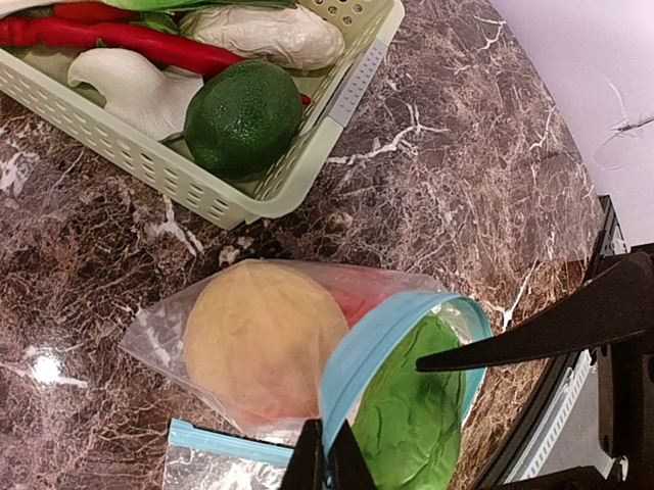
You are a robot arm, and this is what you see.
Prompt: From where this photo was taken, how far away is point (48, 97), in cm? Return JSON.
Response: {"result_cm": 13.3}

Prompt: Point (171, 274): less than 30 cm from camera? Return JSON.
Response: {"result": true}

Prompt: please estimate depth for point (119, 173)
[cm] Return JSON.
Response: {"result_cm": 19.5}

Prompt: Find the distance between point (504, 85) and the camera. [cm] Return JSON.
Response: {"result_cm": 40.9}

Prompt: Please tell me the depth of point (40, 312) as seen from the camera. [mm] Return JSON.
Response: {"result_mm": 162}

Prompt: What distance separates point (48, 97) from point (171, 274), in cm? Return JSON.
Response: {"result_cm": 12.7}

